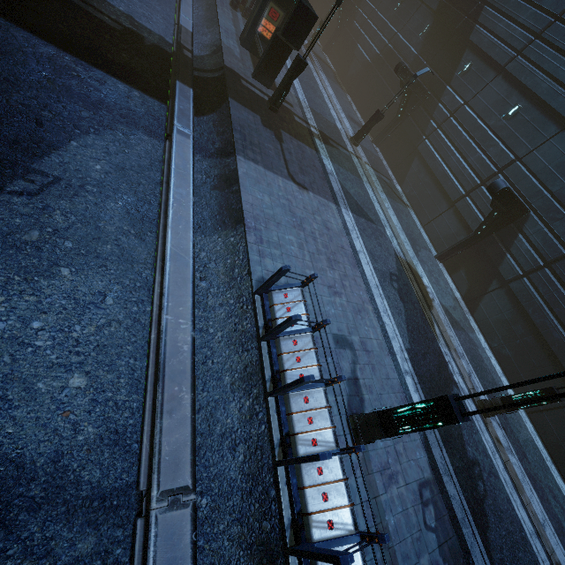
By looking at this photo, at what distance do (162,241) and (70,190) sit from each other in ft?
7.65

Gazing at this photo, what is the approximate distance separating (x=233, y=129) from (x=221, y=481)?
35.9 feet

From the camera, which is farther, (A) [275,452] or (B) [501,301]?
(B) [501,301]

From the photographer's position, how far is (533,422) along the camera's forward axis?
13.3 m

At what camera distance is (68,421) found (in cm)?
462

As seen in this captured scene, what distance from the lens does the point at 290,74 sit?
12.6m

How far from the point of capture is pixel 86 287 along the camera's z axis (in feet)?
19.1

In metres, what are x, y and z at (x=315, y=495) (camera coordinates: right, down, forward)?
(0.57, 3.68, 4.88)

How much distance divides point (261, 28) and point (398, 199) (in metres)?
13.0

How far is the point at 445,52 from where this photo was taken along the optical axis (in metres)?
20.9

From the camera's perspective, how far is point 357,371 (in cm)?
785

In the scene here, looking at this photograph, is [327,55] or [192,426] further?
[327,55]

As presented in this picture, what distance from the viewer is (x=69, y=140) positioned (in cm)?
739

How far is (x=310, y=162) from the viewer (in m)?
13.5

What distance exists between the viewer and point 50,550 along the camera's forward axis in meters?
3.86

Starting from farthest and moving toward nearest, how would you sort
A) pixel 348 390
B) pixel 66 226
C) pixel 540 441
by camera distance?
pixel 540 441 → pixel 348 390 → pixel 66 226

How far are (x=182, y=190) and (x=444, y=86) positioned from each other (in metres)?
22.1

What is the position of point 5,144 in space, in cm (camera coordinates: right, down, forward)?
(-621, -310, 634)

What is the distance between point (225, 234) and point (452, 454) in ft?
31.0

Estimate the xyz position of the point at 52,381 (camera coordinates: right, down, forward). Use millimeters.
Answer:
(-3876, 1674, 4762)

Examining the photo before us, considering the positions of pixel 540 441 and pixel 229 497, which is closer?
pixel 229 497

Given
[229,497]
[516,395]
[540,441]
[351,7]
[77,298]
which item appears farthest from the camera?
[351,7]

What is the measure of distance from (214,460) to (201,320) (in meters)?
2.94
